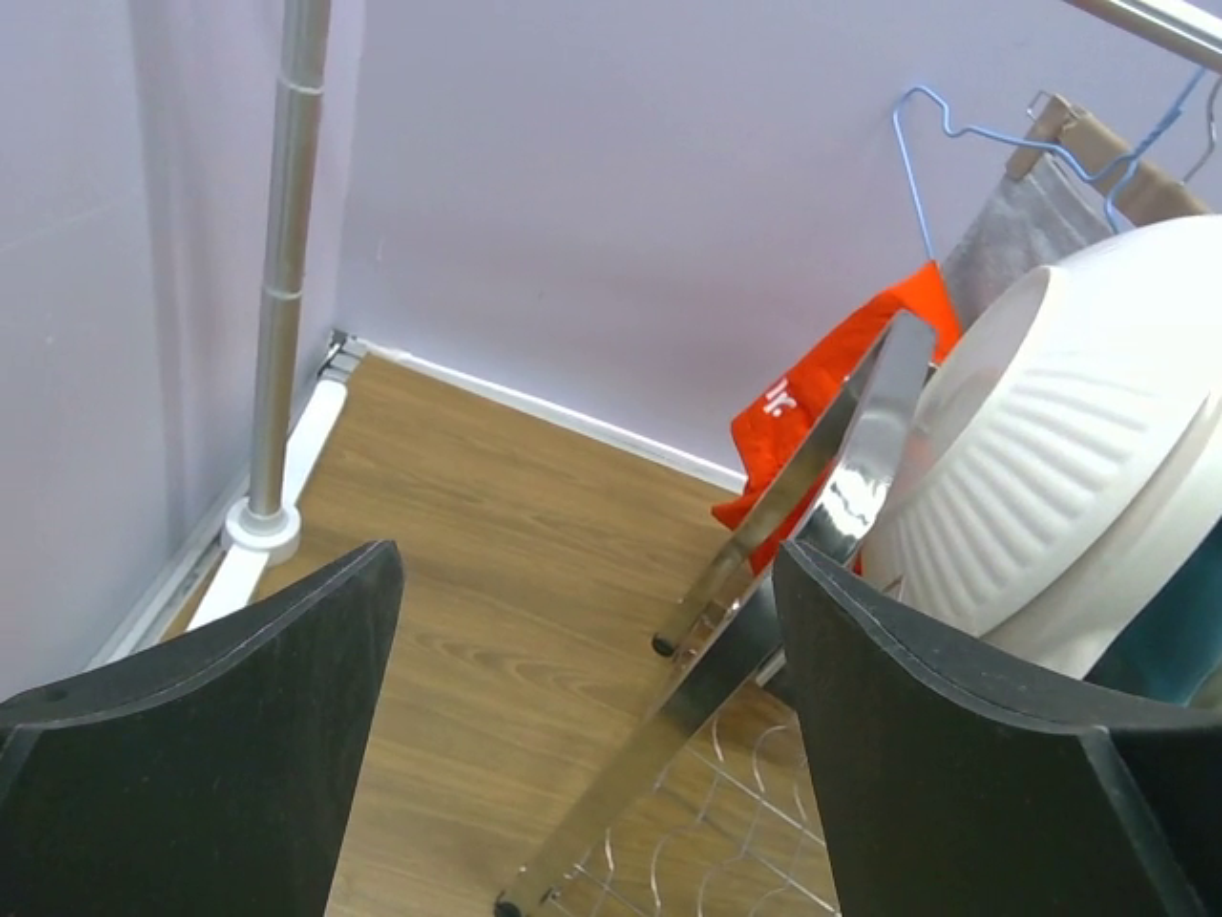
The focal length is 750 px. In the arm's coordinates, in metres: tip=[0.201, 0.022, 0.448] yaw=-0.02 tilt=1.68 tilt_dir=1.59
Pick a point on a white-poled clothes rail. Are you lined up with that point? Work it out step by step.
White-poled clothes rail: at (289, 251)
Going straight down, the gripper lands: below the picture
Gap right in the picture ~ -0.143 m
Gap up in the picture ~ 0.301 m
Picture right, in the arm's axes = (cos(yaw), sin(yaw)) = (cos(-0.02), sin(-0.02)) = (1.000, -0.020)
Picture up, in the arm's axes = (-sin(yaw), cos(yaw)) = (0.020, 1.000)
Move = gap right * picture right + gap up * picture up = -0.143 * (1.000, -0.020) + 0.301 * (0.020, 1.000) = (-0.137, 0.304) m
Goal = tip + move = (0.201, 0.022) + (-0.137, 0.304) = (0.064, 0.326) m
Distance to move = sqrt((-0.137)**2 + 0.304**2) = 0.333 m
Lined up (within 0.02 m)? 0.333 >= 0.02, so no
